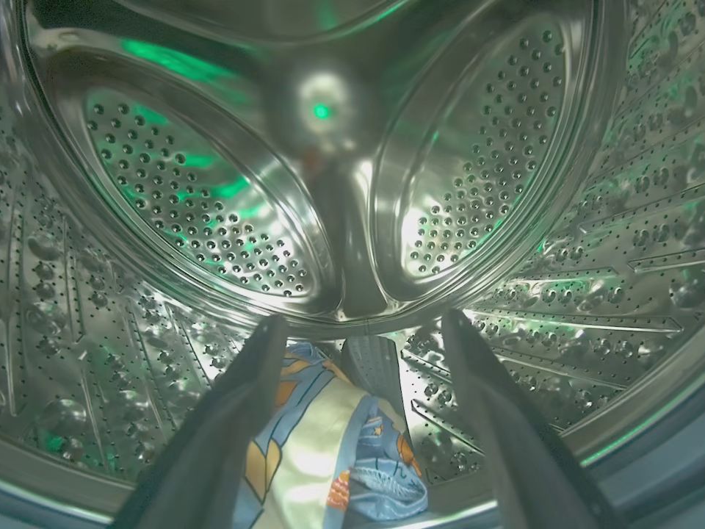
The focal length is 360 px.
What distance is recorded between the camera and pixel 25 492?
0.145m

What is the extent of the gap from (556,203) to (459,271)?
0.405 ft

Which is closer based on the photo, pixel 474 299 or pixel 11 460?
pixel 11 460

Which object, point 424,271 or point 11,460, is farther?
point 424,271

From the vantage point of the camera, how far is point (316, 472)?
18.8 cm

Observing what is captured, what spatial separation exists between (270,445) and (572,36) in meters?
0.376

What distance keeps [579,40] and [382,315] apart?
322 mm

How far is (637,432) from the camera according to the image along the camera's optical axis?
0.432 feet

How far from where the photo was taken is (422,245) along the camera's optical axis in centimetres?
39.4

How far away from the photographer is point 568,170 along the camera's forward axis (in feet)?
1.081

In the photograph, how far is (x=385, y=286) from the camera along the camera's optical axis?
0.416m

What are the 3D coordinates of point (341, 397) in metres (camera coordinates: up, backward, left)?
(-0.087, -0.231, 0.006)

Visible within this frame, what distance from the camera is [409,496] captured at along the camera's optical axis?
0.181m

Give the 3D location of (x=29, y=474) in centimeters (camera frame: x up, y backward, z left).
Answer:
(-8.9, -15.0, 13.8)

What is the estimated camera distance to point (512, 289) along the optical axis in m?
0.368

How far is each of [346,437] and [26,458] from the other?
147 millimetres

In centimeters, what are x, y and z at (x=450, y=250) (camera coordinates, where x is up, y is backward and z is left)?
(1.4, -40.1, -11.1)

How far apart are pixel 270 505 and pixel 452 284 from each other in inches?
12.06

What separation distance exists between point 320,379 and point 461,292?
0.746ft

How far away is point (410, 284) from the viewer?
42.0 cm
